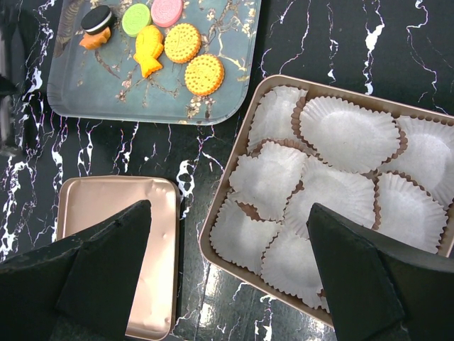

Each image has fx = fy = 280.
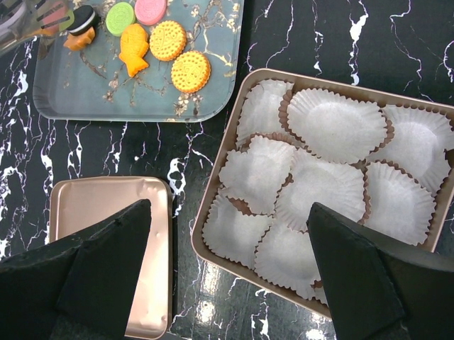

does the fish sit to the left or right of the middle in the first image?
left

